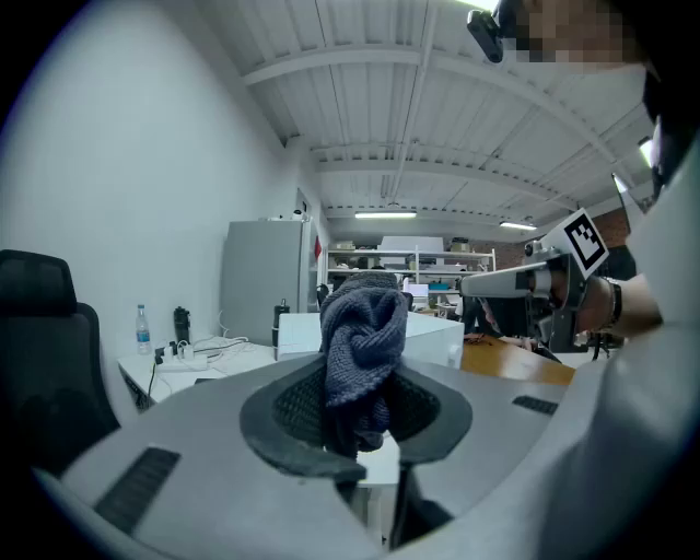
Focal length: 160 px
Input: Depth comparison between pixel x=237, y=225 and pixel x=409, y=188: which is farther?
Output: pixel x=409, y=188
Input: Give me the range from the camera to pixel x=490, y=232. Report lengths in m. No need to be exact.
Output: around 3.5m
Input: Checking: how far is pixel x=202, y=232 from my camera right now (m)? No need to be exact.
Output: around 0.8m
Input: Estimate, in the real 3D scene, the distance from pixel x=490, y=232 to pixel x=476, y=201. Report lengths in m. No need to be exact.
Output: around 1.3m
Input: Depth-wise, which is further back, pixel x=476, y=201 or pixel x=410, y=230?
Output: pixel x=410, y=230
Input: What's the distance from my viewpoint to pixel x=327, y=241 (m)? No need to be exact.
Output: around 3.8m
